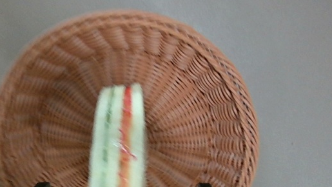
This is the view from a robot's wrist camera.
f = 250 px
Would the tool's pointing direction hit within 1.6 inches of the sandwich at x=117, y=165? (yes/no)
yes

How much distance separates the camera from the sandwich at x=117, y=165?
8.9 inches

